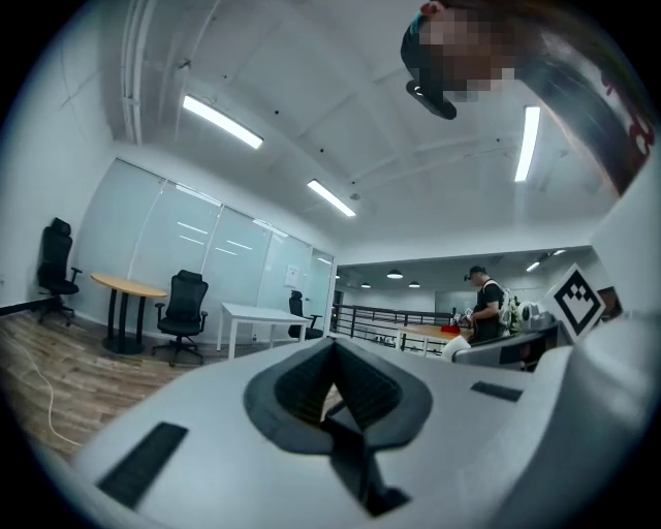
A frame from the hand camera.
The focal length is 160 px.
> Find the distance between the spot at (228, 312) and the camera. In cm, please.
147 centimeters
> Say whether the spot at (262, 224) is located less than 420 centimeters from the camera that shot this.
Yes
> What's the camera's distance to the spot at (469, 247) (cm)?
243 centimeters
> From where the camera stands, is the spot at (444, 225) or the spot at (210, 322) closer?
The spot at (210, 322)
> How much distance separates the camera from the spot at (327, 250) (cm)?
423 centimeters
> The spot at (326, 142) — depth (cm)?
236 centimeters
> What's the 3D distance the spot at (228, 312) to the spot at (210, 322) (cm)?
104 centimeters
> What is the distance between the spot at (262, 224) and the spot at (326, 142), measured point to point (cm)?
197 centimeters
